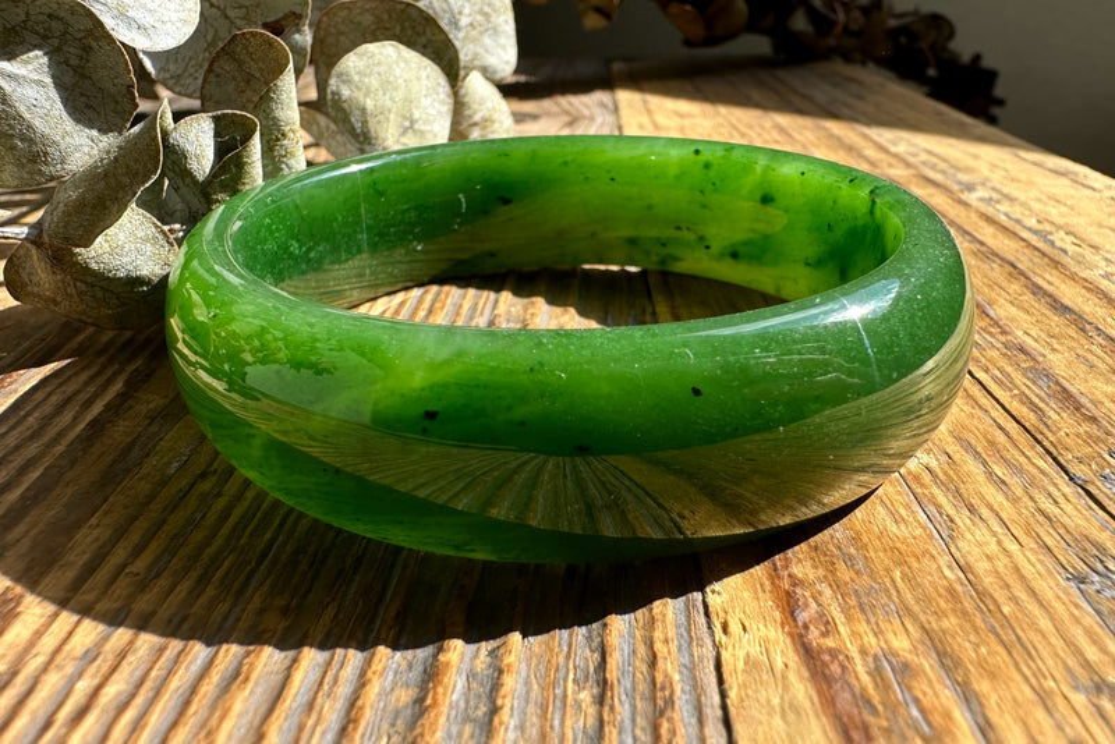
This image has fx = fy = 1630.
distance from camera to the round green leaf at <259, 95>: 17.0 centimeters
